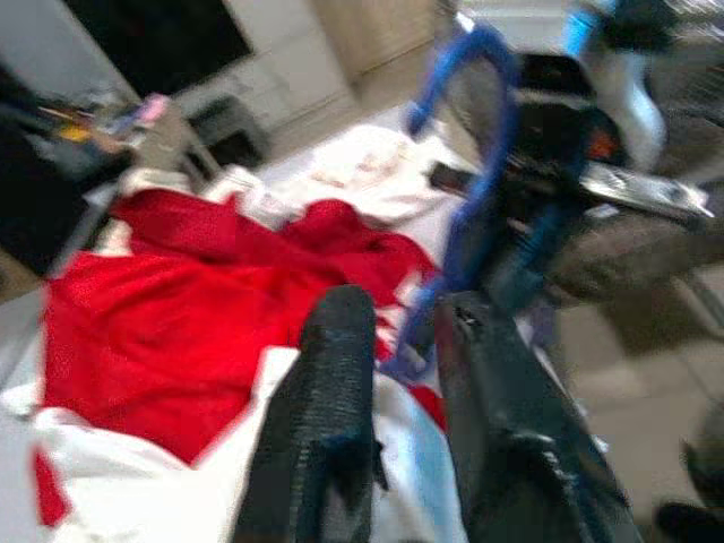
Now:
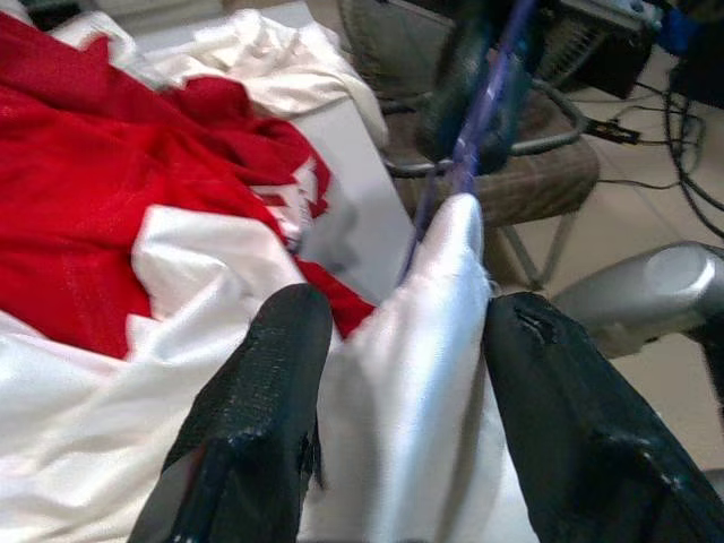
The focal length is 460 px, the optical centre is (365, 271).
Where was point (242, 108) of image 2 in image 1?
[352, 227]
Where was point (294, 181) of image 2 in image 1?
[396, 300]
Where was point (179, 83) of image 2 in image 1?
[300, 210]
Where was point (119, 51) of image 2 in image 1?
[248, 200]
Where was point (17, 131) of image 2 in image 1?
[174, 288]
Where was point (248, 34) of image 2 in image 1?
[357, 151]
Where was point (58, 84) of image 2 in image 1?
[203, 241]
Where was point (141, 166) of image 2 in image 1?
[262, 307]
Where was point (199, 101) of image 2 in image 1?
[314, 229]
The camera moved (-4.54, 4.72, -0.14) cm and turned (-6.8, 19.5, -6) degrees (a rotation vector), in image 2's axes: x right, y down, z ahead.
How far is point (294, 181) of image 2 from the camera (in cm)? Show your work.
In image 1: (396, 300)
Lens distortion: small
With the camera's turn undone = (396, 300) rotated by (6.8, -19.5, 6) degrees = (236, 240)
Shift in y = 240 - 181 = 59 px
Pixels from centre = 240 - 271 = -31 px
Depth = (focal length * move down - pixels from centre * move ahead) / shift = (460 * 4.72 - (-31) * (-0.14)) / 59 = (2171.2 - 4.34) / 59 = 2166.86 / 59 = 36.7 cm
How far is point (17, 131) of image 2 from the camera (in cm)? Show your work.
In image 1: (174, 288)
Lens distortion: small
With the camera's turn undone = (174, 288) rotated by (6.8, -19.5, 6) degrees = (-50, 195)
Shift in x = -50 - 17 = -67 px
Pixels from centre = -50 - 365 = -415 px
Depth = (focal length * move right - pixels from centre * move ahead) / shift = (460 * (-4.54) - (-415) * (-0.14)) / (-67) = (-2088.4 - 58.1) / (-67) = -2146.5 / (-67) = 32.0 cm
